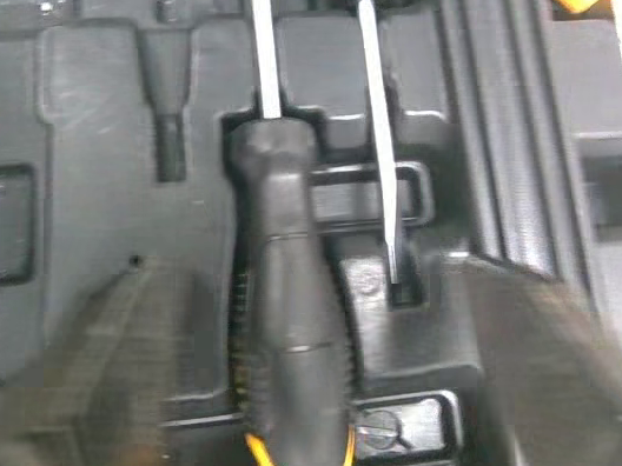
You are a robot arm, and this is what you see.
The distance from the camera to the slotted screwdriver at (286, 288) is 10 centimetres.
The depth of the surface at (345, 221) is 12 centimetres.
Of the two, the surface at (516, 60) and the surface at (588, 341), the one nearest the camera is the surface at (588, 341).
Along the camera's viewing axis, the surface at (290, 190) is 11 centimetres out.
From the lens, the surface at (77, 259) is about 10 centimetres away.
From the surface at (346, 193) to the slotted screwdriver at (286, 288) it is 3 centimetres.
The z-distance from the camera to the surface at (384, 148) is 12 centimetres.
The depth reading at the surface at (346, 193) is 12 centimetres.
